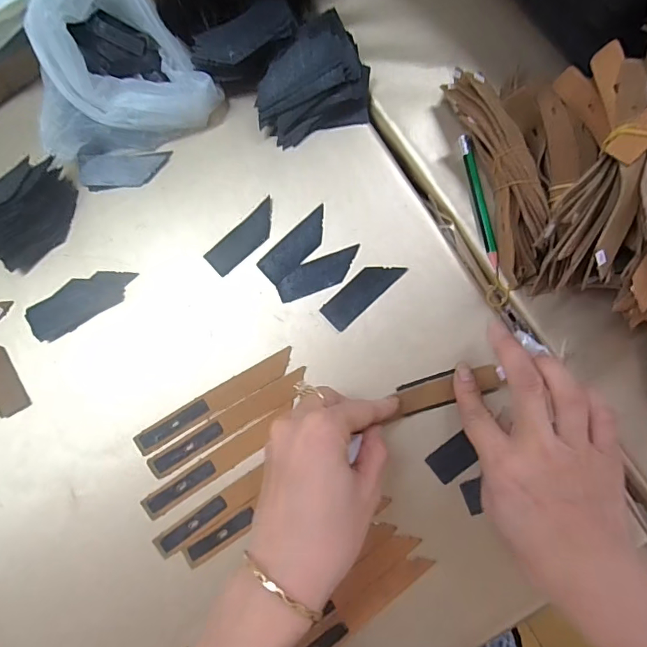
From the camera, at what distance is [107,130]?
1.056 ft

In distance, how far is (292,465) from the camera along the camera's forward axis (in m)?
0.231

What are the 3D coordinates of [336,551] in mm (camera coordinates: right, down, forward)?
(6, 111, 219)

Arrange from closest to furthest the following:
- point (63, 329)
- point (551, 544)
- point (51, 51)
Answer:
point (551, 544)
point (51, 51)
point (63, 329)

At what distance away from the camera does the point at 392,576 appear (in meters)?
0.306

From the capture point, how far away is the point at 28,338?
330 millimetres

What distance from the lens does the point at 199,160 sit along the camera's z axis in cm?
34.5

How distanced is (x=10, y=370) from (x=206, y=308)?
0.505 feet

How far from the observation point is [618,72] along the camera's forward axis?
26.9 cm

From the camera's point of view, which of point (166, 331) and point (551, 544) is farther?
point (166, 331)

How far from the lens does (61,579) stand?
31.3 centimetres

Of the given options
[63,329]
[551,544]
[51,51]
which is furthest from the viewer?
[63,329]

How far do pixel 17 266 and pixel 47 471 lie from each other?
0.152 meters

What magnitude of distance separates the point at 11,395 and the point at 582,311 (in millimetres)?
412

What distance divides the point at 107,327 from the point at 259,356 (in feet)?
0.375

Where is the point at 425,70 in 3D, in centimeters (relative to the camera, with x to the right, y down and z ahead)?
(7.5, -18.6, 33.6)

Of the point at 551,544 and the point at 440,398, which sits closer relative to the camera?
the point at 551,544

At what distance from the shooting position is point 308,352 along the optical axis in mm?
325

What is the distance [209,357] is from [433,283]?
0.557ft

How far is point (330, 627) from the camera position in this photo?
0.300 meters

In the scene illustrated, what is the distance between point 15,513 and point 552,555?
13.73 inches

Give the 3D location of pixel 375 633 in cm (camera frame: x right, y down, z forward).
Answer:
(3.5, 20.8, 30.2)
